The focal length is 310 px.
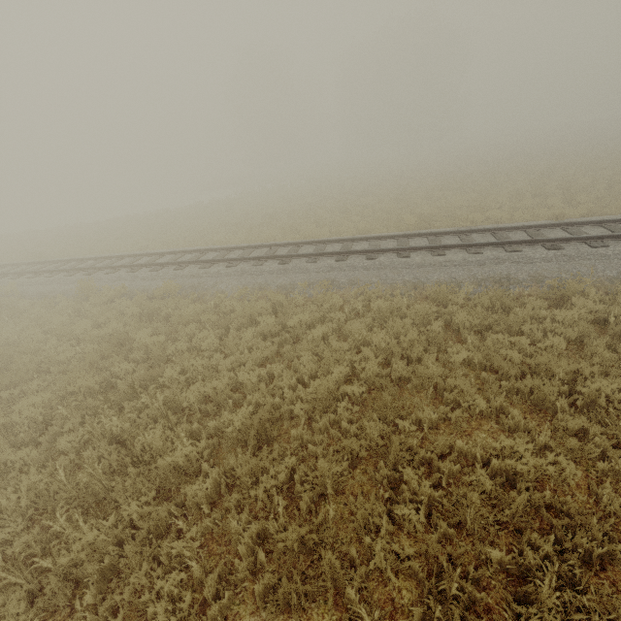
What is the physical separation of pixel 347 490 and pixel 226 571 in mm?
1859

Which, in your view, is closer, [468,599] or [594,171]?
[468,599]

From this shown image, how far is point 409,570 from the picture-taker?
3.58 meters

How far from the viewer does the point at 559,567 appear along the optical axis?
328cm

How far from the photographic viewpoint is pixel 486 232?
36.8ft

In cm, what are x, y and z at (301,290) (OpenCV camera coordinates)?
(-30, -65, 1012)

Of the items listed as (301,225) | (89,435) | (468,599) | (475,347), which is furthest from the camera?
(301,225)

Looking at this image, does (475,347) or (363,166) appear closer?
(475,347)

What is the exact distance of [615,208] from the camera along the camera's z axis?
41.3 feet

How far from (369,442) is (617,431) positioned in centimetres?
347

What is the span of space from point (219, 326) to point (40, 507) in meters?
5.20

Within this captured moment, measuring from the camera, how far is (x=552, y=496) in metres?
3.94

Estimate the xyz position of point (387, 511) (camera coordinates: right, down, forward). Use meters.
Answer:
(1.04, 2.71, 4.18)

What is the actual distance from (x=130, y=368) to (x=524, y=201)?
56.5 feet

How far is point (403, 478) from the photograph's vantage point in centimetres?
464

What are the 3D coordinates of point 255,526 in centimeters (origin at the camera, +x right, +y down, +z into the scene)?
(-73, 287, 412)

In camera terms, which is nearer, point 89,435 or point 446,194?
point 89,435

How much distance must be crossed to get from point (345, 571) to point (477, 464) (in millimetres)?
2521

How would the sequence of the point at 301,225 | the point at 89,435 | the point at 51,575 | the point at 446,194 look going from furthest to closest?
the point at 446,194
the point at 301,225
the point at 89,435
the point at 51,575

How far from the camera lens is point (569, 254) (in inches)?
351

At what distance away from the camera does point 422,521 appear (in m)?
4.11

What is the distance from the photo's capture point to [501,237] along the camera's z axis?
1066 centimetres
